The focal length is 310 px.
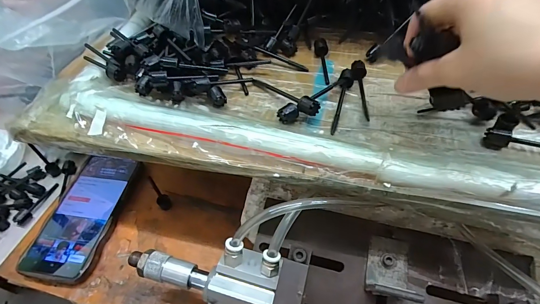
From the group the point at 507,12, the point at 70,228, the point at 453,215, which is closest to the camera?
the point at 507,12

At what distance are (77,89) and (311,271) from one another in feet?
0.934

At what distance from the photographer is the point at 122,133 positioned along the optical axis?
0.279 m

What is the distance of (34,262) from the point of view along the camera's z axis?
33.0 centimetres

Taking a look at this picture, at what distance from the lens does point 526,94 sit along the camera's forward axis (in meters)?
0.161

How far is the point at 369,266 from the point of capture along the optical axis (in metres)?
0.280

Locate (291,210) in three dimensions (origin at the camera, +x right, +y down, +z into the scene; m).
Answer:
(0.018, 0.048, 0.251)

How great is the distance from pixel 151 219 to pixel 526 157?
15.04 inches

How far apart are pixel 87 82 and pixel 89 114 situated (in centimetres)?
4.1

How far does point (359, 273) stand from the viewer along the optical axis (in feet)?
0.933

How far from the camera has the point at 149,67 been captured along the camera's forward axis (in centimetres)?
29.0

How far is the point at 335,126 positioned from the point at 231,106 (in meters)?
0.102

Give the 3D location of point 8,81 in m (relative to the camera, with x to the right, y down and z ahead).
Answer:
(-0.353, -0.095, 0.415)

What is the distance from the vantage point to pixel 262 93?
312mm

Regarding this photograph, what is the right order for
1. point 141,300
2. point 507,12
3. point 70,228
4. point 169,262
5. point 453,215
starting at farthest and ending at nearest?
point 70,228 > point 141,300 > point 169,262 > point 453,215 > point 507,12

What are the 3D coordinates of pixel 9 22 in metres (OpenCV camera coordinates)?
(-0.247, -0.122, 0.291)

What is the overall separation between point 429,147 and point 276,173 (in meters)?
0.131

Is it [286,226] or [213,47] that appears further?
[213,47]

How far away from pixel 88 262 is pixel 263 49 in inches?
11.87

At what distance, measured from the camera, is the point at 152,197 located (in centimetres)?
39.1

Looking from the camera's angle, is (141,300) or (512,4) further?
(141,300)

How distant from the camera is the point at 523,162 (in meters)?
0.242
